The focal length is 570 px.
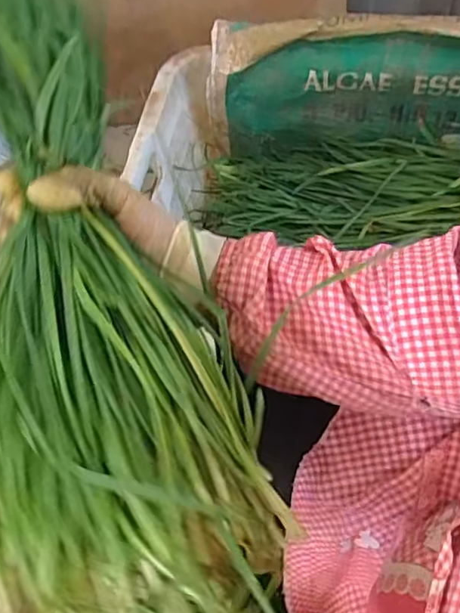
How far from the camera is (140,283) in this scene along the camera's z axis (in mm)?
335

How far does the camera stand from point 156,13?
3.751 ft

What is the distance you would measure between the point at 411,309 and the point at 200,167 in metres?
0.630

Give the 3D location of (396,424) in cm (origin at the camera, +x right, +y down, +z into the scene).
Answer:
(11.2, 7.9, 36.9)

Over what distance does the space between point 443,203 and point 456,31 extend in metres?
0.208

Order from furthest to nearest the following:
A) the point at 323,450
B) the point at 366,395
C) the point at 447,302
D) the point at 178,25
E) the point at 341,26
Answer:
1. the point at 178,25
2. the point at 341,26
3. the point at 323,450
4. the point at 366,395
5. the point at 447,302

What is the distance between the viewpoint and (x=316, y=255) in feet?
1.200

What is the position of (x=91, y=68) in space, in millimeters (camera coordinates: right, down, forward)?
(-88, -152, 382)

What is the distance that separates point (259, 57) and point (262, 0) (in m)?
0.477

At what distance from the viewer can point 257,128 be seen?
0.862 m

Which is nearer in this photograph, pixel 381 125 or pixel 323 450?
pixel 323 450

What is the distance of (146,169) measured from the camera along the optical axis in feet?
2.369

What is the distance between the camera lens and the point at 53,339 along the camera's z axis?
0.311 metres

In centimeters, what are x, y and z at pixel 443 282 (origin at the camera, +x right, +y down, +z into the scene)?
(12.4, -1.3, 32.1)

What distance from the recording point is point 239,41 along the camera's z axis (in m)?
0.753

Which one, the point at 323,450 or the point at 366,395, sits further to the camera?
the point at 323,450

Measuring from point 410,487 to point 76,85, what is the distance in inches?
12.84

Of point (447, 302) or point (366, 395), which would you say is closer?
point (447, 302)

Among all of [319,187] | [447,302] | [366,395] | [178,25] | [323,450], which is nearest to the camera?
[447,302]

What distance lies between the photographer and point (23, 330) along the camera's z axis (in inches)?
12.21

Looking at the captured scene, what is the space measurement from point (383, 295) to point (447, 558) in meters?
0.147

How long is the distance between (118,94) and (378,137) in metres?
0.640

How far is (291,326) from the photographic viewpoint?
0.360 meters
